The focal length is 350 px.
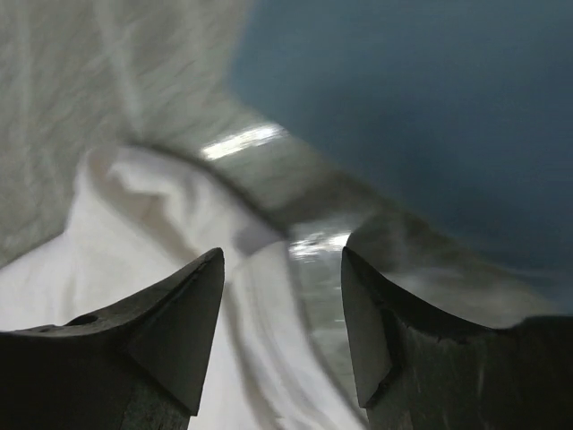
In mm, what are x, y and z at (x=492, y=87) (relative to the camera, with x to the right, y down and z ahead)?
(59, -38, 104)

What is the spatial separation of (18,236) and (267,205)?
8.00 inches

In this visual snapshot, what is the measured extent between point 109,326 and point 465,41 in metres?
0.12

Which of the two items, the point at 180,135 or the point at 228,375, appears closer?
the point at 180,135

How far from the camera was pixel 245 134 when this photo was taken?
0.473 feet

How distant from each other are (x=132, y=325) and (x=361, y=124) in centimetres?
9.4

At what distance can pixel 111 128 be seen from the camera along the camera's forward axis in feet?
0.56

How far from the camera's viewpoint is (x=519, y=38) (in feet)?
0.32

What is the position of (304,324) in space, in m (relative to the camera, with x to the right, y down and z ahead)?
(0.006, 0.056, 0.176)

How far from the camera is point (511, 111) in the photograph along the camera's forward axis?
0.10 meters

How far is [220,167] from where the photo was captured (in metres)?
0.15

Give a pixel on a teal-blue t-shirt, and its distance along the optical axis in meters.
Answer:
(430, 107), 0.113 meters

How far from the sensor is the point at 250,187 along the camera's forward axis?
15.4 centimetres

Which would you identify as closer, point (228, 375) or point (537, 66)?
point (537, 66)

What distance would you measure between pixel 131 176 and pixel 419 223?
0.12m

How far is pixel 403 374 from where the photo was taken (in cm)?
6.3

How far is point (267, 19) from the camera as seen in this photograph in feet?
0.40

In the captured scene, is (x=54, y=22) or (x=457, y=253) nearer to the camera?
(x=457, y=253)
